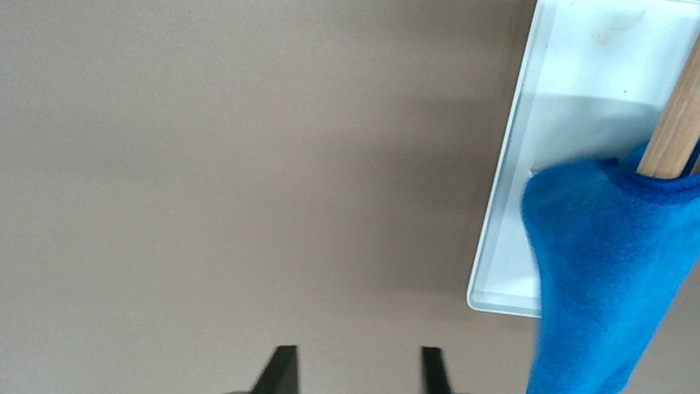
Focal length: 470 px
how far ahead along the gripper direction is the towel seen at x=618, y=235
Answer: Estimated 5 centimetres.
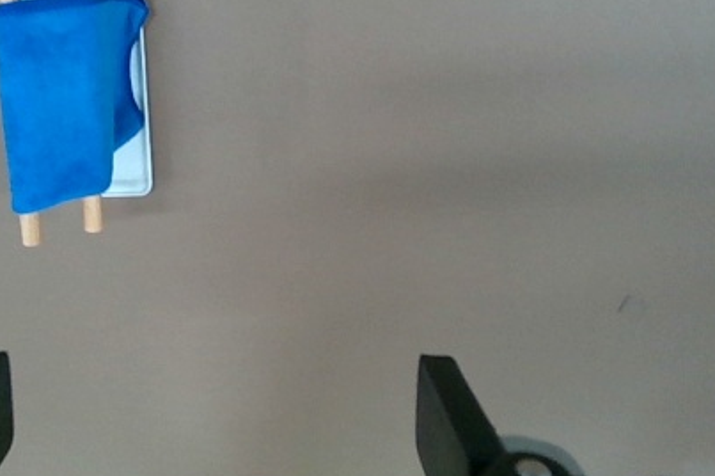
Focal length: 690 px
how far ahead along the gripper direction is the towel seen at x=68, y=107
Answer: Estimated 35 centimetres.
